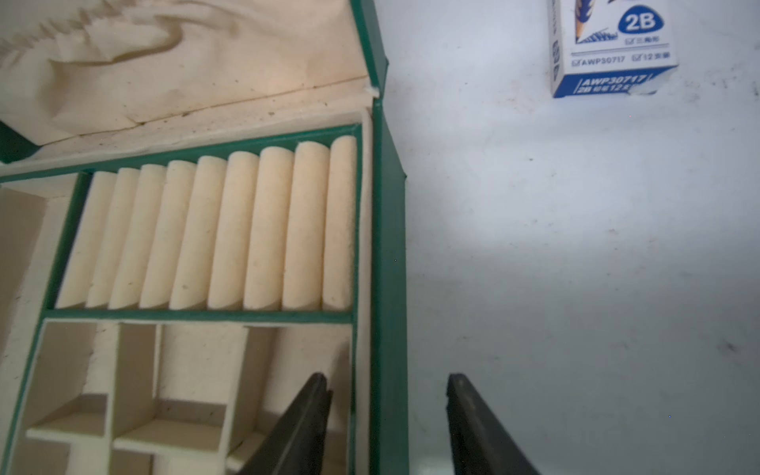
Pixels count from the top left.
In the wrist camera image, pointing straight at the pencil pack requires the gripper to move up.
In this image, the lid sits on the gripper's left.
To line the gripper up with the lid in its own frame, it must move 10 centimetres up.
